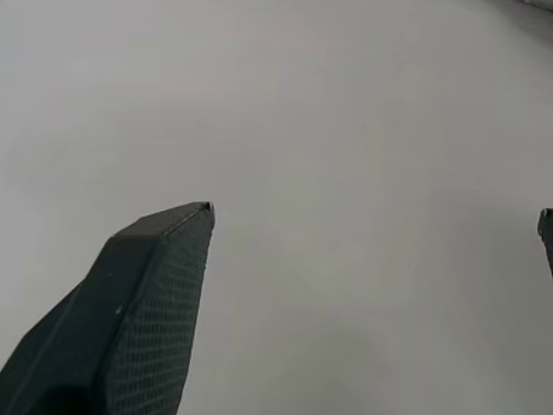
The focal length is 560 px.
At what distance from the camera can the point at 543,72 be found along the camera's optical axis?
6.88 inches

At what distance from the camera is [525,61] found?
18.0 cm

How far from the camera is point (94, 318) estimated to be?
0.065 m

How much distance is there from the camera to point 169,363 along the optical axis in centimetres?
7.9

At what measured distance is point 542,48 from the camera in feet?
0.592

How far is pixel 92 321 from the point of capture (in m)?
0.065

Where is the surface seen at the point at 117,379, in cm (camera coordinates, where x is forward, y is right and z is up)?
(6.3, -1.7, -1.9)

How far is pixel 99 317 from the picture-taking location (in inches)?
2.56

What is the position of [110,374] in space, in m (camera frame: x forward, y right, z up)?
(0.061, -0.017, -0.018)

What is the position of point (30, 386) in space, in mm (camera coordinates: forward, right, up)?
(60, -25, -18)

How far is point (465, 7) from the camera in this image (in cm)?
20.2

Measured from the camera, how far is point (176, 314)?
81mm
